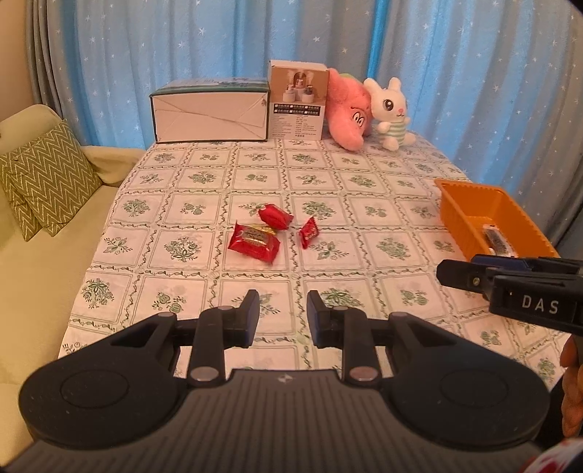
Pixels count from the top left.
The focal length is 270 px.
### Can u tell how long the red snack packet @ (x=251, y=242) is
6.3 cm.

### Before the grasp: does the red snack packet @ (x=251, y=242) fit within a 5 cm grip aperture?
Yes.

### What's farther from the viewpoint: the white bunny plush @ (x=387, y=102) or the orange tray @ (x=470, y=206)?
The white bunny plush.

### What depth would a depth sensor at the camera report for the red snack packet @ (x=251, y=242)?
33.7 cm.

### Next, the distance between the white bunny plush @ (x=387, y=102) and the red snack packet @ (x=251, y=242).
49.9 cm.

